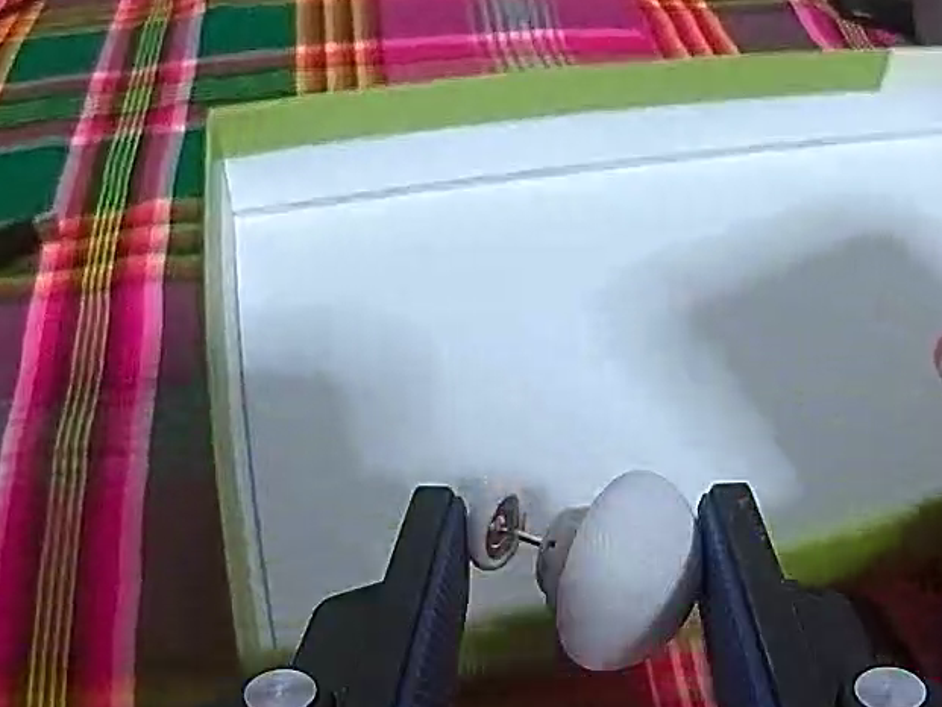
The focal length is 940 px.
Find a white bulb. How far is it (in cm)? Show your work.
Location: (618, 569)
Edge pixels: (557, 626), (695, 517)
Apparent span = √((695 − 557)² + (626 − 517)²) = 176 px
True span ≈ 2.1 cm
Depth = focal length × true span ÷ apparent span = 940 × 2.1 ÷ 176 = 11.2 cm
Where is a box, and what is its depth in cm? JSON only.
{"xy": [558, 281], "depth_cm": 23.6}
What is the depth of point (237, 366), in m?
0.196
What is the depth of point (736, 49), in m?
0.334
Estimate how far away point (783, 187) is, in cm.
27.2
